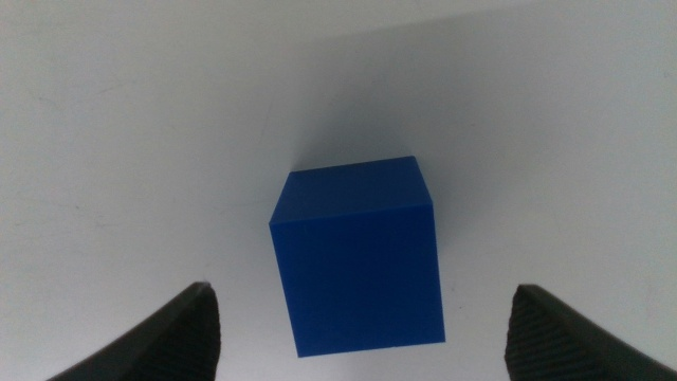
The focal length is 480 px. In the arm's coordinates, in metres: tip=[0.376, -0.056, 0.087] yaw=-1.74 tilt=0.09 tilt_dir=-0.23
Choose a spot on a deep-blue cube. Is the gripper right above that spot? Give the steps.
Deep-blue cube: at (353, 221)
Spot straight below the gripper: (356, 275)
Offset right in the image ≈ -0.001 m
Offset up in the image ≈ 0.018 m
Image right, in the arm's axes = (cos(yaw), sin(yaw)) = (cos(-1.74), sin(-1.74)) = (-0.168, -0.986)
Image up, in the arm's axes = (-sin(yaw), cos(yaw)) = (0.986, -0.168)
Move = offset right × image right + offset up × image up = -0.001 × (-0.168, -0.986) + 0.018 × (0.986, -0.168) = (0.018, -0.002) m
Target = tip + move = (0.376, -0.056) + (0.018, -0.002) = (0.394, -0.058) m
Length of the move = √(0.018² + (-0.002)²) = 0.018 m
Lined up (within 0.02 m)? 0.018 < 0.02, so yes
